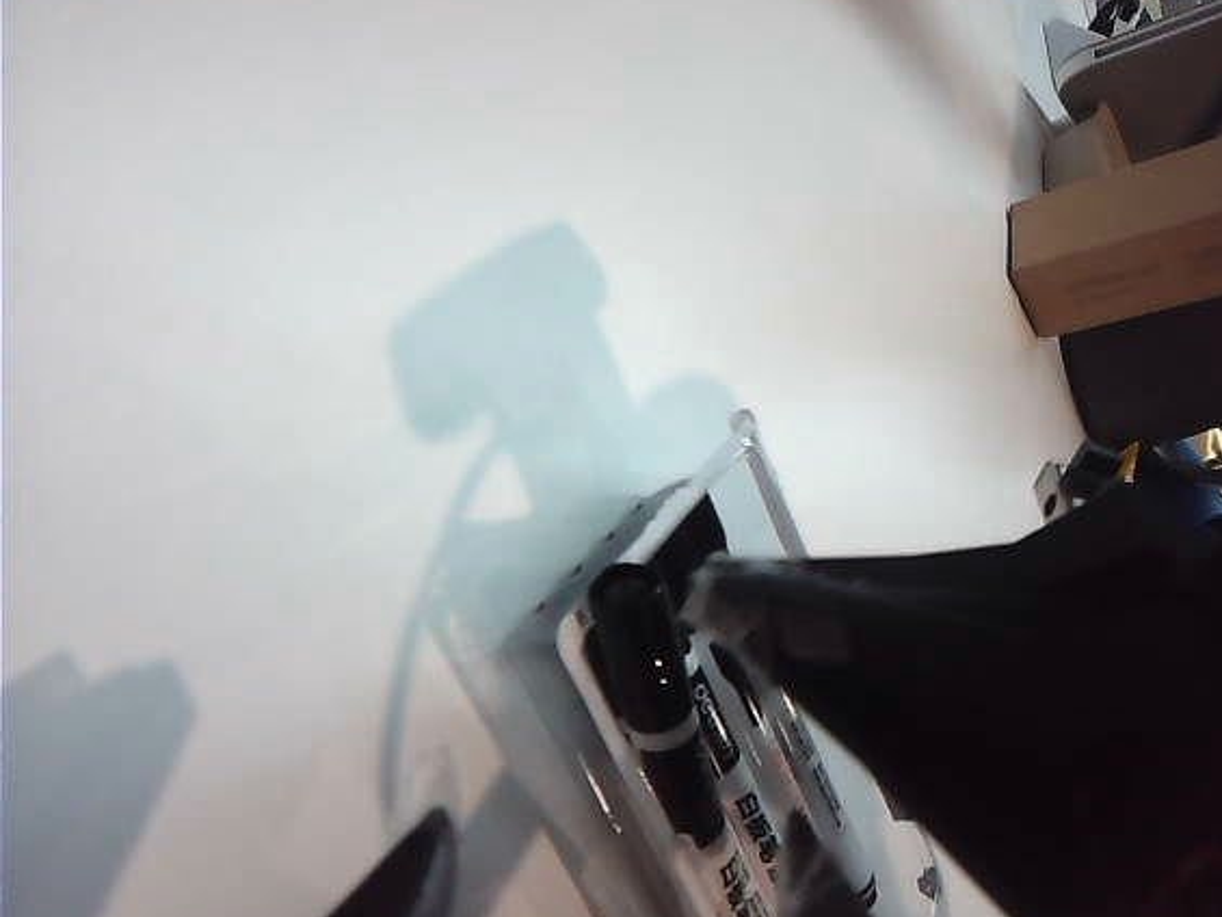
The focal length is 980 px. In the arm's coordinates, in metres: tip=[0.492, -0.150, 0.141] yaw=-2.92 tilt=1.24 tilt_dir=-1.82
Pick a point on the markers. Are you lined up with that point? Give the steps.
Markers: pixel (660, 716)
Going straight down, the gripper lands at: (129, 888)
Gap right in the image ≈ 0.070 m
Gap up in the image ≈ 0.034 m
Image right, in the arm's axes = (cos(yaw), sin(yaw)) = (cos(-2.92), sin(-2.92)) = (-0.976, -0.220)
Image up, in the arm's axes = (-sin(yaw), cos(yaw)) = (0.220, -0.976)
Move = gap right * image right + gap up * image up = 0.070 * (-0.976, -0.220) + 0.034 * (0.220, -0.976) = (-0.061, -0.049) m
New position = tip + move = (0.492, -0.150) + (-0.061, -0.049) = (0.431, -0.199) m
Distance to move = sqrt((-0.061)^2 + (-0.049)^2) = 0.078 m
Lined up (within 0.02 m)? 0.078 >= 0.02, so no
